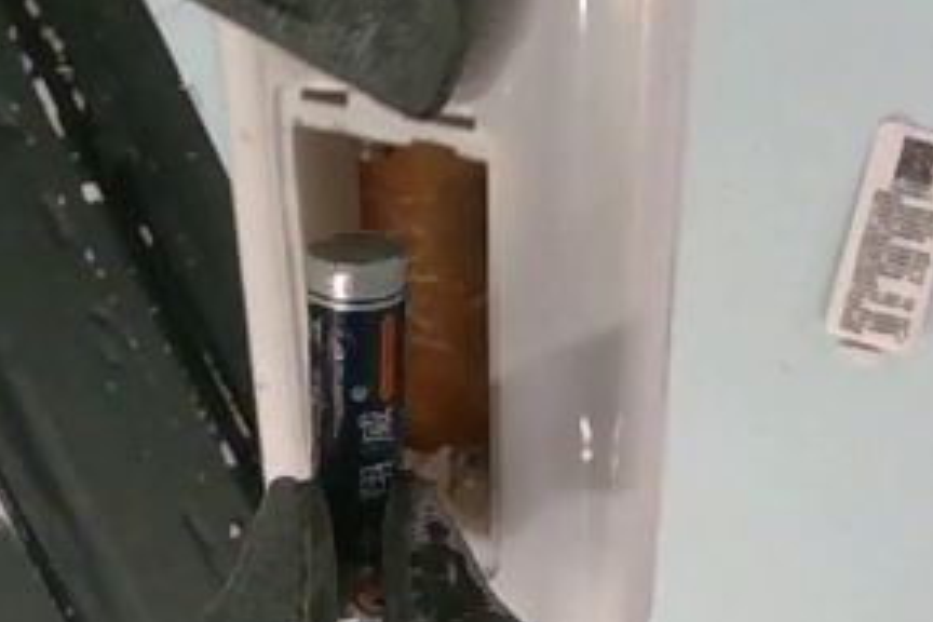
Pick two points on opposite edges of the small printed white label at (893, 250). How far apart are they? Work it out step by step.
True span ≈ 5.7 cm
Opposite edges: (867, 351), (925, 132)
Span in pixels = √((925 - 867)² + (351 - 132)²) = 227 px
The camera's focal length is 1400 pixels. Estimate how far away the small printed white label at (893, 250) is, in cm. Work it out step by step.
Distance = focal length · true span / span in pixels = 1400 · 5.7 / 227 = 35.2 cm
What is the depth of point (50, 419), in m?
0.367
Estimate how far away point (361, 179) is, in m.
0.144
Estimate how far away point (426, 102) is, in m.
0.118
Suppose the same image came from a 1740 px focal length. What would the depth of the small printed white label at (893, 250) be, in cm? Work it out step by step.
Distance = focal length · true span / span in pixels = 1740 · 5.7 / 227 = 43.7 cm
